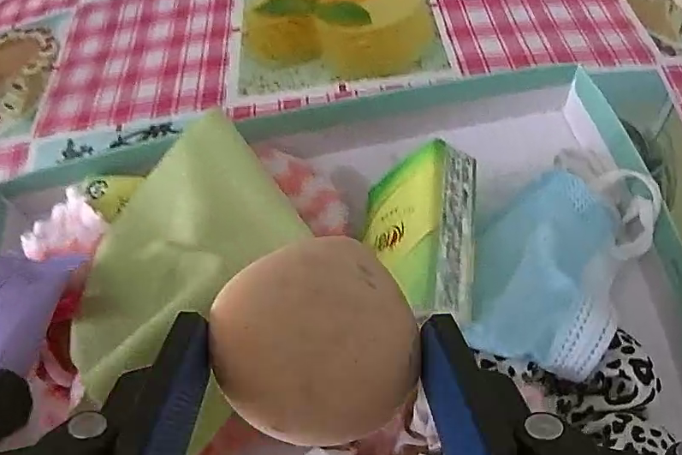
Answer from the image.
### I'm curious, is the tan foam ball wider than 2 centimetres?
1. No
2. Yes
2. Yes

### Toward which side of the frame must the blue face mask be moved to get to the tan foam ball? Select left or right.
1. left
2. right
1. left

